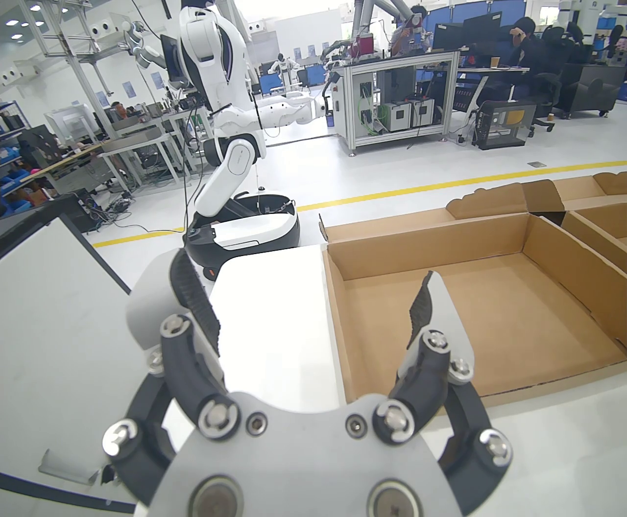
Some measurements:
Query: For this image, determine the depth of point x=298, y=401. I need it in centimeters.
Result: 26.6 cm.
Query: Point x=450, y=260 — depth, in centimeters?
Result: 36.6 cm.
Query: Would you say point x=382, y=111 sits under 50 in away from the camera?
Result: No.
